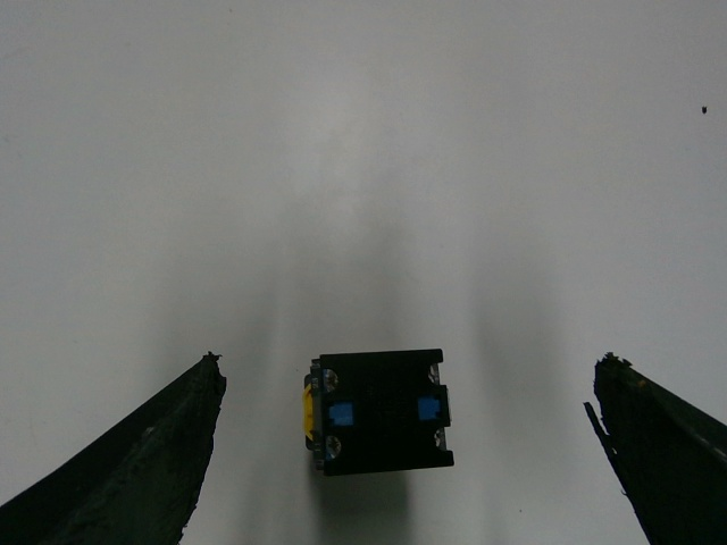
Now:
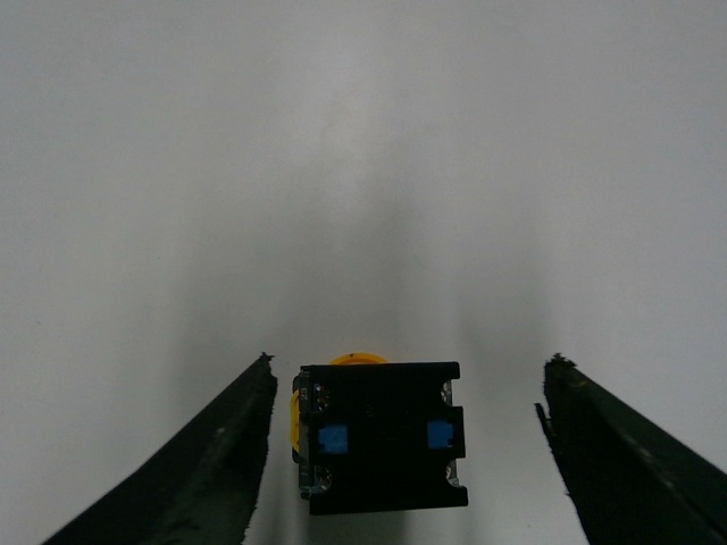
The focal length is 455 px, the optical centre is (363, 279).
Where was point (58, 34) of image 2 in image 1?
[88, 90]
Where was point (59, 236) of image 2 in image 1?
[91, 264]
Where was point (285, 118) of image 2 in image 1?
[288, 155]
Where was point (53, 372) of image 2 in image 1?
[88, 385]
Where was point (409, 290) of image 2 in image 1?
[403, 302]
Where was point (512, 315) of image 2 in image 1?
[497, 321]
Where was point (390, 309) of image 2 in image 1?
[387, 319]
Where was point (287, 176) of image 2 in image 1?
[292, 205]
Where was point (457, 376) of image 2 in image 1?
[440, 360]
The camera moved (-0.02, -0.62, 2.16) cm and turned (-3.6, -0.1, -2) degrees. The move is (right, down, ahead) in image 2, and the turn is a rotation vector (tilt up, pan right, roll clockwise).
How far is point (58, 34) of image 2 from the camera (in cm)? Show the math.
In image 1: (88, 90)
Lens distortion: small
Without the rotation = (88, 90) rotated by (3.6, 0.1, 2) degrees = (88, 46)
Parallax in x = 88 - 58 = 30 px
Pixels from centre = 88 - 363 = -275 px
Depth = (focal length * move right - pixels from centre * move ahead) / parallax = (455 * (-0.02) - (-275) * 2.16) / 30 = (-9.1 - (-594)) / 30 = 584.9 / 30 = 19.5 cm
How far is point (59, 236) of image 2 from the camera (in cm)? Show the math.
In image 1: (91, 264)
Lens distortion: small
Without the rotation = (91, 264) rotated by (3.6, 0.1, 2) degrees = (92, 226)
Parallax in x = 92 - 59 = 33 px
Pixels from centre = 92 - 363 = -271 px
Depth = (focal length * move right - pixels from centre * move ahead) / parallax = (455 * (-0.02) - (-271) * 2.16) / 33 = (-9.1 - (-585.36)) / 33 = 576.26 / 33 = 17.5 cm
